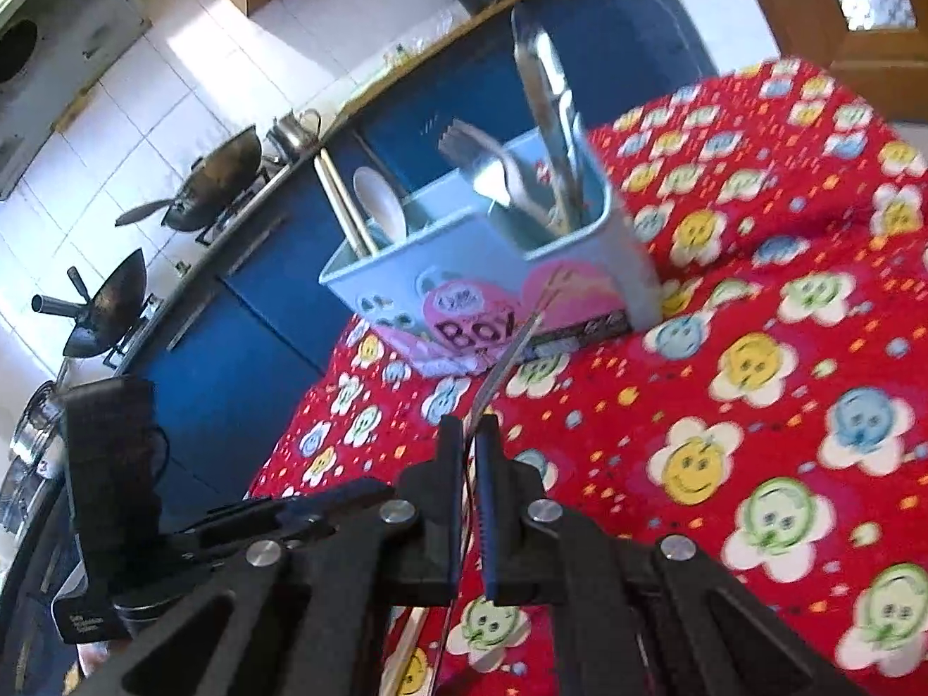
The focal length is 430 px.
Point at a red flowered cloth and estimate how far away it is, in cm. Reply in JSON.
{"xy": [821, 408], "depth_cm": 12.1}
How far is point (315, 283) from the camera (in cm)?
80.1
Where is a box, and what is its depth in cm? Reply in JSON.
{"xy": [449, 294], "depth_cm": 24.1}
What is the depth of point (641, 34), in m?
1.015
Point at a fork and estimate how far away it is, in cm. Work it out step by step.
Pixel: (469, 148)
Endpoints: (448, 127), (552, 231)
Span in pixels = sqrt((552 - 448)**2 + (231 - 127)**2) = 147 px
Real span ~ 8.5 cm
Distance = focal length * real span / span in pixels = 430 * 8.5 / 147 = 24.9 cm
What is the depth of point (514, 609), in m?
0.150
